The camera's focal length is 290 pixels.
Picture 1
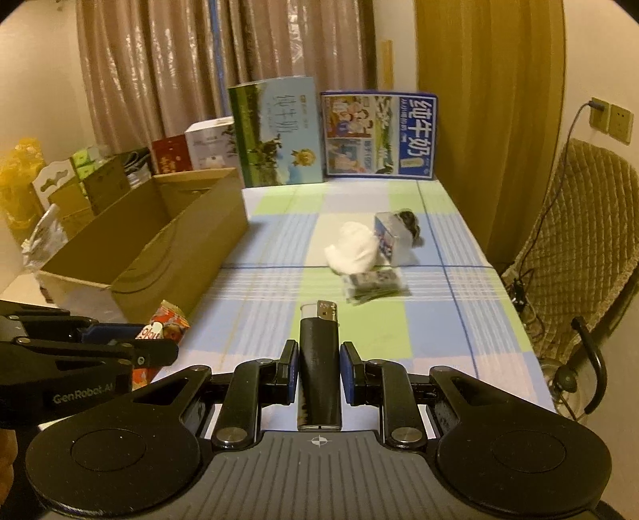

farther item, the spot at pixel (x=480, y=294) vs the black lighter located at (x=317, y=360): the spot at pixel (x=480, y=294)
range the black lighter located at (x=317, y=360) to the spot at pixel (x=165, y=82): 71.5 inches
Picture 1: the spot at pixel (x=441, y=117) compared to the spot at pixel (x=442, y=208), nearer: the spot at pixel (x=442, y=208)
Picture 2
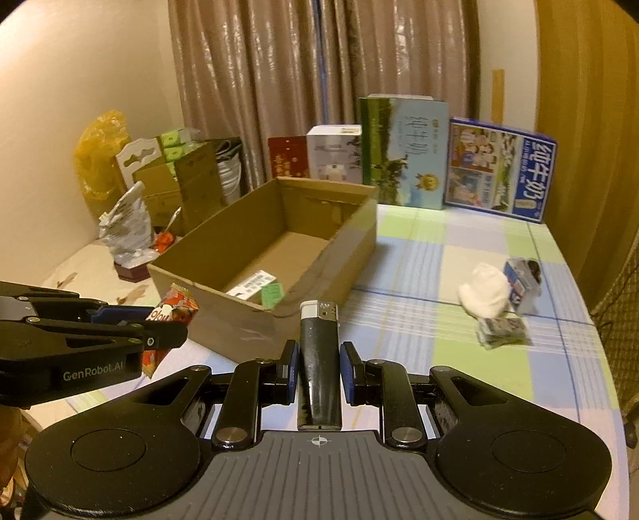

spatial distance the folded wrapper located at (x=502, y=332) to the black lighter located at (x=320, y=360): 13.5 inches
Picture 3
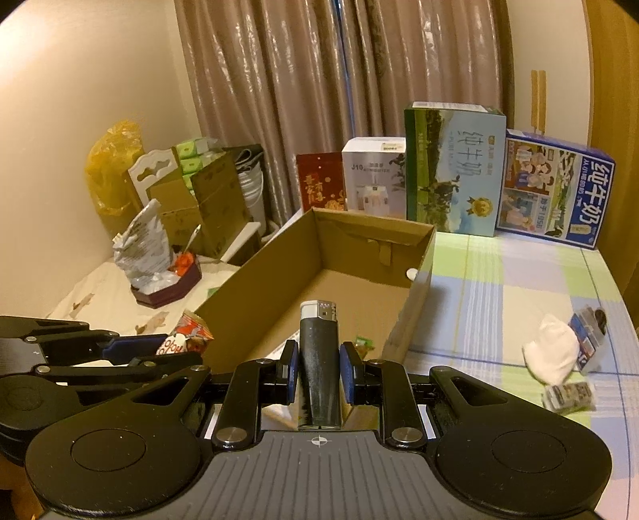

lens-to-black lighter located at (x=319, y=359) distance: 5.1 inches
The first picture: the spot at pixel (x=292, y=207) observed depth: 24.8 inches
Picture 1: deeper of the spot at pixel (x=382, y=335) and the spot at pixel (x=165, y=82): the spot at pixel (x=165, y=82)
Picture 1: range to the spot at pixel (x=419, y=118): 23.8 inches
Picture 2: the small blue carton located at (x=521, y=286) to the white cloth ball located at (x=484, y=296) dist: 2.5 inches
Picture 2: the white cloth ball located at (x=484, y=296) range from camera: 16.0 inches
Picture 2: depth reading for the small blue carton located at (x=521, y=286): 15.1 inches
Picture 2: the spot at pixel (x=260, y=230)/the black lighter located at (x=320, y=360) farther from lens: the spot at pixel (x=260, y=230)
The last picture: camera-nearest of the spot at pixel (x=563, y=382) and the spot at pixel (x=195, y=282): the spot at pixel (x=563, y=382)
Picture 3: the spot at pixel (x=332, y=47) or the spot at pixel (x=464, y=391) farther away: the spot at pixel (x=332, y=47)
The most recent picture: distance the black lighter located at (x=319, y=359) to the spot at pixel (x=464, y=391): 2.7 inches
